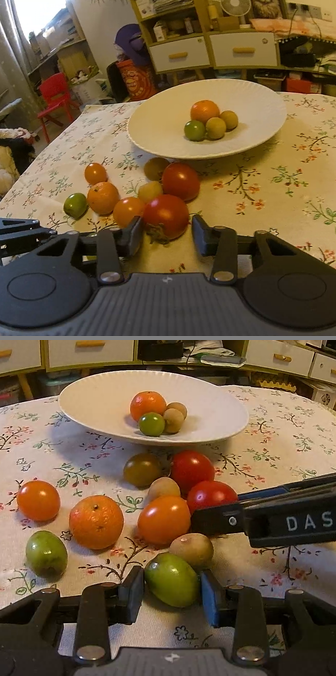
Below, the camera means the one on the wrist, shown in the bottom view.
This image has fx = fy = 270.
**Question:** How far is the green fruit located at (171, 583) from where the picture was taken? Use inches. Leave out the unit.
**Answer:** 5.4

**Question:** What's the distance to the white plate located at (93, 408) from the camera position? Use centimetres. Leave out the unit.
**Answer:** 28.2

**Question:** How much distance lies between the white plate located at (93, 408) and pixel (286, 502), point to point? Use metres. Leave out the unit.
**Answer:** 0.246

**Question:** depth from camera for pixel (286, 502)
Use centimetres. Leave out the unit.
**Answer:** 10.5

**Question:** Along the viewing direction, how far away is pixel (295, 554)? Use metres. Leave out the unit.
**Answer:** 0.187

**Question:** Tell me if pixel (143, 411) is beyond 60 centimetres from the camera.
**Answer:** No

